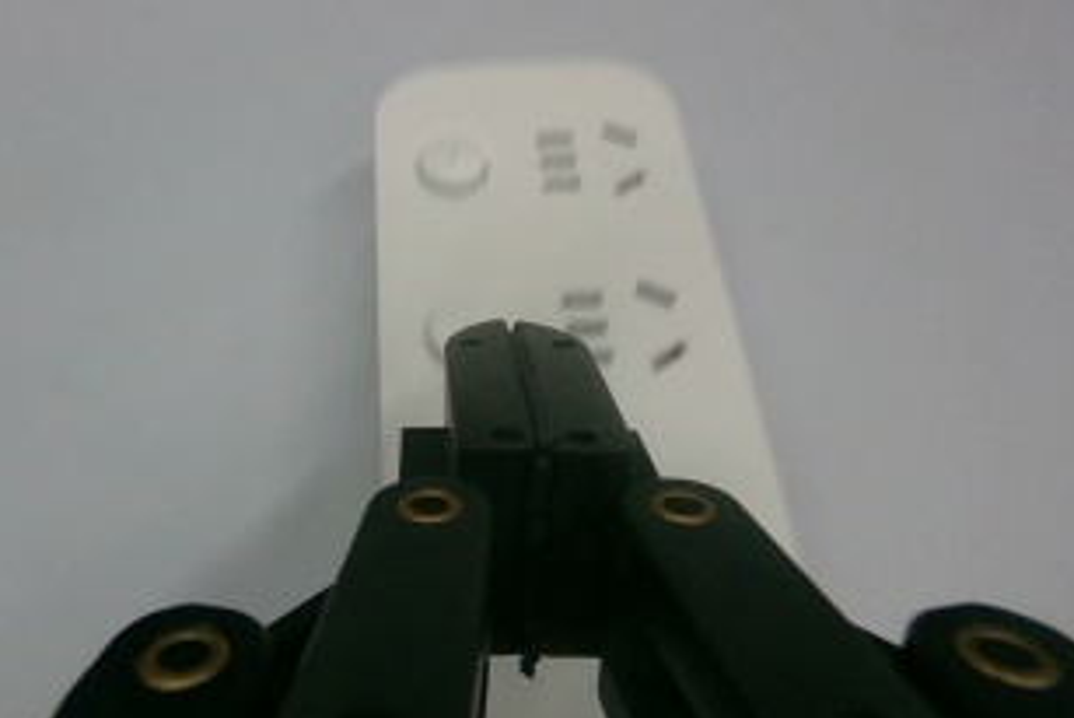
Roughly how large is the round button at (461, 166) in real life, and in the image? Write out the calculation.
Actual size ≈ 1.5 cm
Endpoints: (418, 166), (488, 166)
Size in pixels = 488 - 418 = 70 px
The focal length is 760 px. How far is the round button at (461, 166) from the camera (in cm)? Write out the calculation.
Distance from the camera = focal length × actual size / size in pixels = 760 × 1.5 / 70 = 16.3 cm
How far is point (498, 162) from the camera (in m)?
0.16
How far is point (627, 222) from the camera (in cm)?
15.7
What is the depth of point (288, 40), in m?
0.23
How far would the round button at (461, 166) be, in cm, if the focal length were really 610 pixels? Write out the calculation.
Distance from the camera = focal length × actual size / size in pixels = 610 × 1.5 / 70 = 13.1 cm
